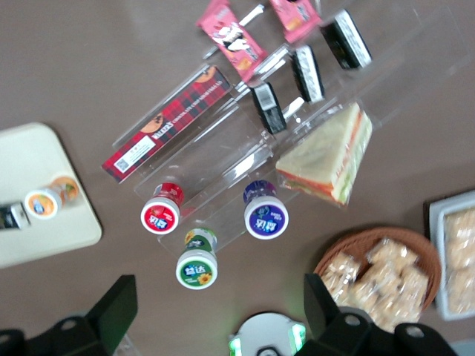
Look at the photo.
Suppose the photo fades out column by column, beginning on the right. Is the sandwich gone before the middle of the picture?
Yes
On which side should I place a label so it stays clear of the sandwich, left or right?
Left
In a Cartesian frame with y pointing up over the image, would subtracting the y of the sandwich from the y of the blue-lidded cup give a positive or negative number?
Negative
